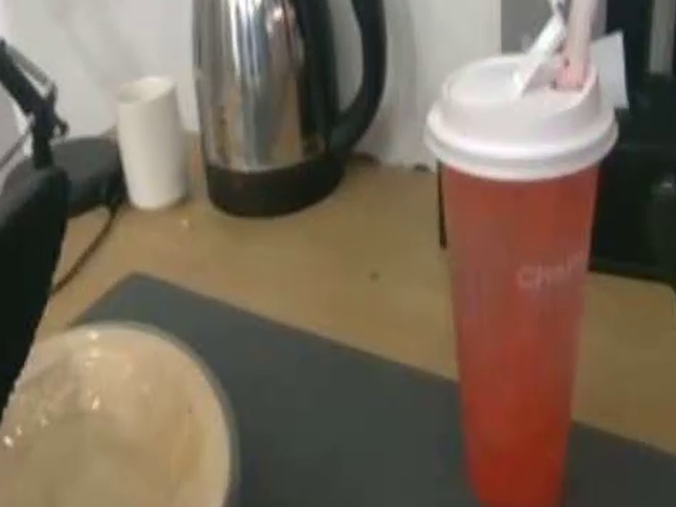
Input: Going by depth from the camera, is point (665, 165) the nearer one relative to point (594, 125)?
A. Yes
B. No
Output: B.
Input: At what distance from the camera does point (321, 431) appear?
A. 100 centimetres
B. 11 centimetres
C. 23 centimetres
D. 48 centimetres
Output: D.
Input: What's the camera's distance to point (334, 386)?
A. 51 centimetres
B. 78 centimetres
Output: A.
Input: Tell me how far into the scene point (264, 138) sits, measured from the camera.
A. 69 centimetres
B. 41 centimetres
Output: A.
Input: Taking point (307, 20) as the reference, how far behind it is point (665, 46) in depth?
A. 82 centimetres
B. 30 centimetres
C. 18 centimetres
D. 49 centimetres
Output: D.
Input: Distance of point (321, 431) relative to point (264, 138)?
A. 14 centimetres
B. 28 centimetres
Output: B.
Input: If I drew a straight line from point (307, 20) to point (665, 165), how long would it be?
A. 33 centimetres
B. 59 centimetres
Output: A.
Input: Distance between point (665, 46) and point (334, 386) please
A. 56 centimetres
B. 35 centimetres
C. 92 centimetres
Output: C.
